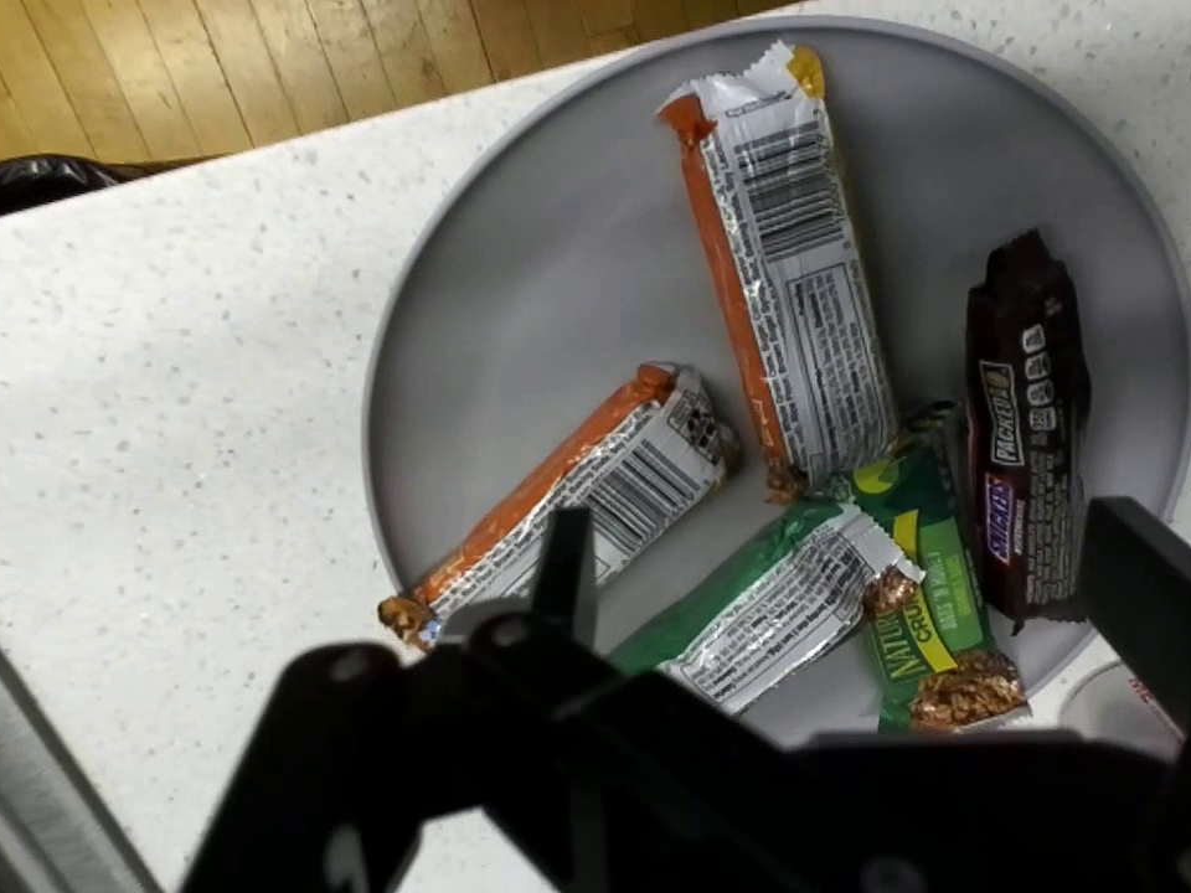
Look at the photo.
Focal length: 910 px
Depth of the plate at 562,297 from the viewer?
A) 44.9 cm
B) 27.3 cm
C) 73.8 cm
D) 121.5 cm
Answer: B)
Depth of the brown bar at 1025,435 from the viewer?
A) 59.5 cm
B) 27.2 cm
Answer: B)
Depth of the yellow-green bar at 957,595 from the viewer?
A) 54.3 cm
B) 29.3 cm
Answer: B)
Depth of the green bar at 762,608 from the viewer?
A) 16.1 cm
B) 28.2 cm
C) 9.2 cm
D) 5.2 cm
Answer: B)
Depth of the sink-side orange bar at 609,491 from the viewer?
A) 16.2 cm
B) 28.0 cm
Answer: B)
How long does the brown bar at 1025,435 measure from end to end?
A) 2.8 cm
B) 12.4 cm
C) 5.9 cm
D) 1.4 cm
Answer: B)
